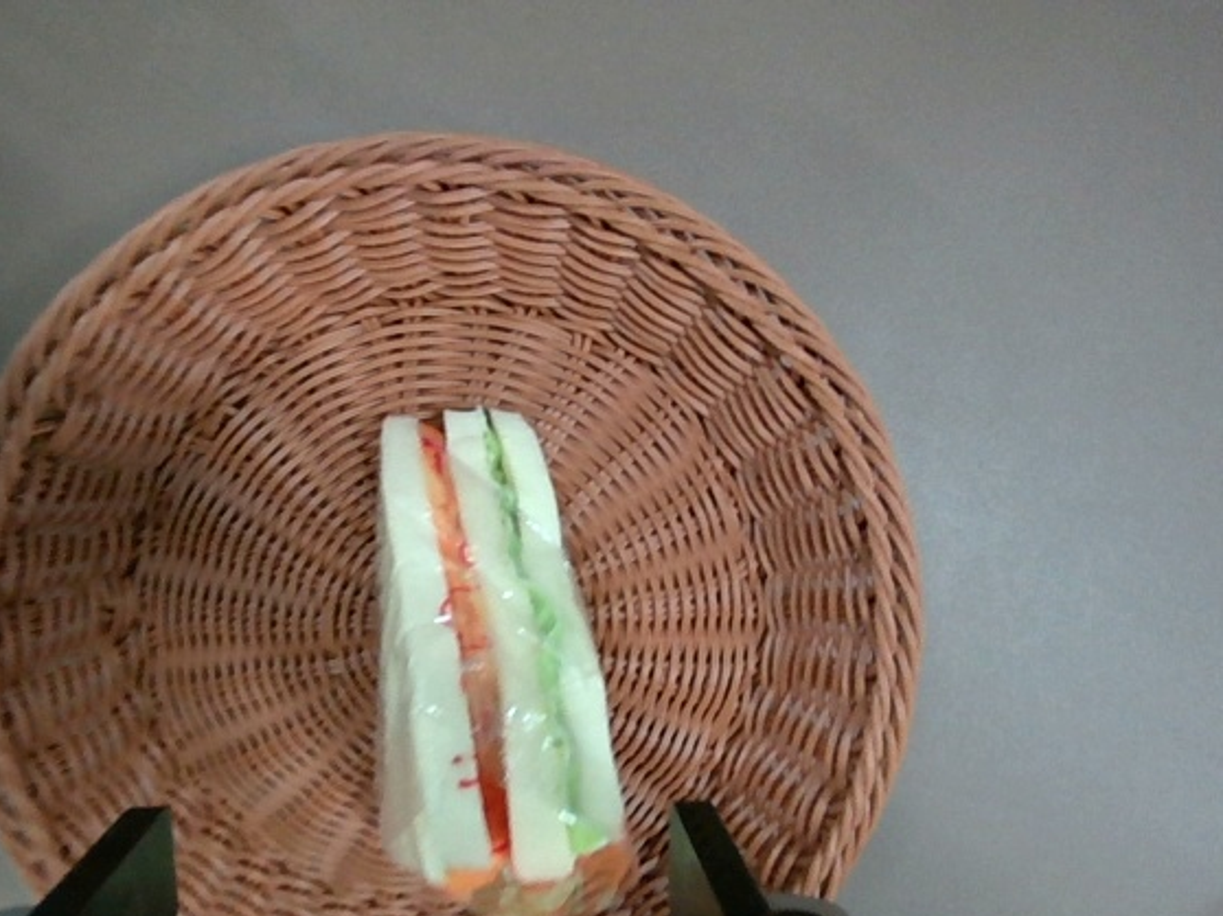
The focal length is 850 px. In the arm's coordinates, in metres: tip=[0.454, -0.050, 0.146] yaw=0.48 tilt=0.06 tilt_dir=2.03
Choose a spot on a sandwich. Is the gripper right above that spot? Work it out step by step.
Sandwich: pixel (489, 660)
Spot straight below the gripper: (471, 763)
Error right in the picture ~ 0.003 m
Error up in the picture ~ 0.017 m
Picture right, in the arm's axes = (cos(yaw), sin(yaw)) = (cos(0.48), sin(0.48)) = (0.887, 0.462)
Picture up, in the arm's axes = (-sin(yaw), cos(yaw)) = (-0.462, 0.887)
Move = error right * picture right + error up * picture up = 0.003 * (0.887, 0.462) + 0.017 * (-0.462, 0.887) = (-0.005, 0.016) m
Target = tip + move = (0.454, -0.050) + (-0.005, 0.016) = (0.449, -0.034) m
Length of the move = sqrt((-0.005)**2 + 0.016**2) = 0.017 m
Lined up (within 0.02 m)? 0.017 < 0.02, so yes
